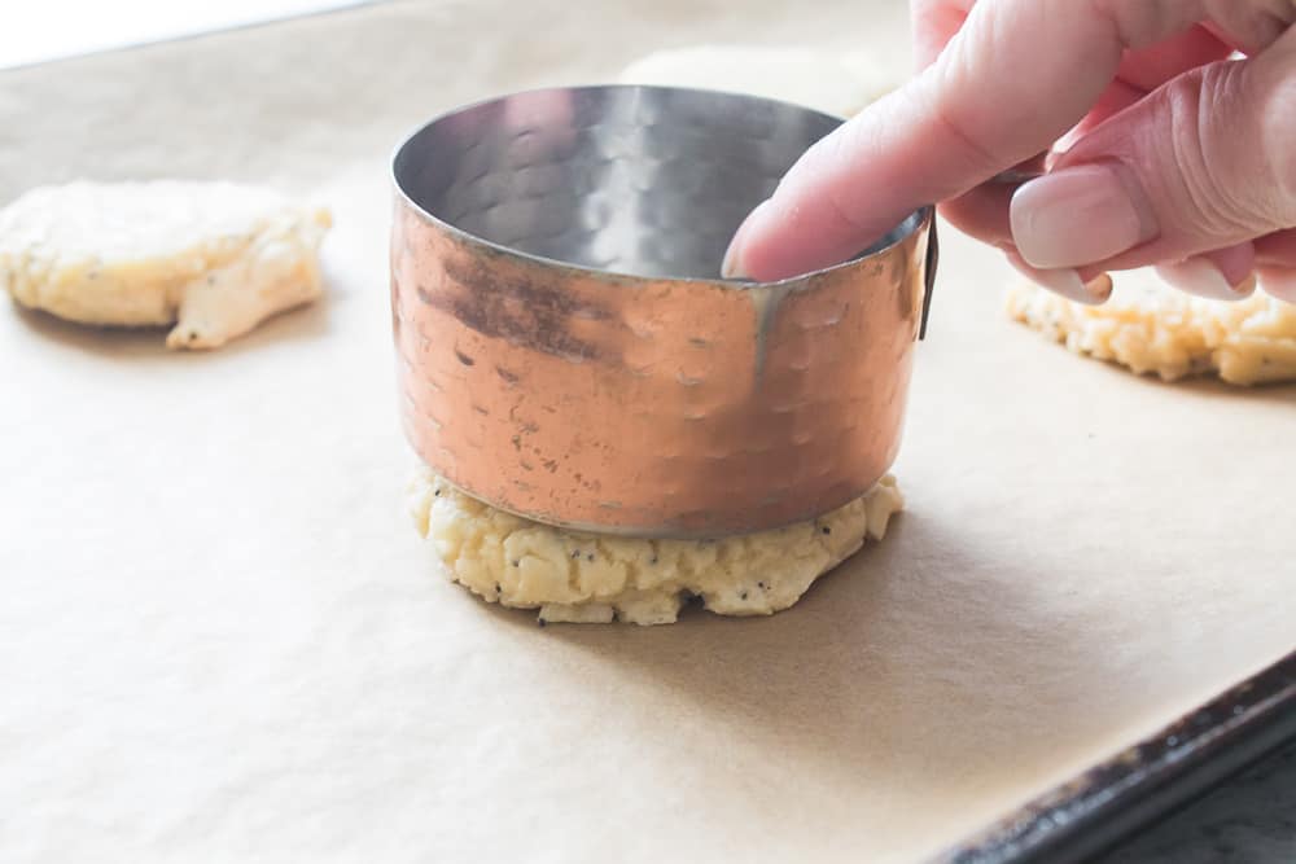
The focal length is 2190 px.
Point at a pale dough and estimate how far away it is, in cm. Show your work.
Location: (635, 564)
Opposite edges: (437, 556), (880, 536)
Apparent size = √((880 - 437)² + (556 - 536)²) = 443 px
Real size ≈ 5.8 cm
Depth = focal length × real size / apparent size = 2190 × 5.8 / 443 = 28.7 cm
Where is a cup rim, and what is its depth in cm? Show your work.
Location: (613, 275)
Opposite edges: (388, 166), (932, 220)
Apparent size = √((932 - 388)² + (220 - 166)²) = 547 px
Real size ≈ 7.1 cm
Depth = focal length × real size / apparent size = 2190 × 7.1 / 547 = 28.4 cm
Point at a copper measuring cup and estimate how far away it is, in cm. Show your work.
Location: (640, 315)
Opposite edges: (395, 214), (901, 428)
Apparent size = √((901 - 395)² + (428 - 214)²) = 549 px
Real size ≈ 7.0 cm
Depth = focal length × real size / apparent size = 2190 × 7.0 / 549 = 27.9 cm
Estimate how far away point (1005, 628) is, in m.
0.288
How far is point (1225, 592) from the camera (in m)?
0.294
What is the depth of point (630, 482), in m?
0.277
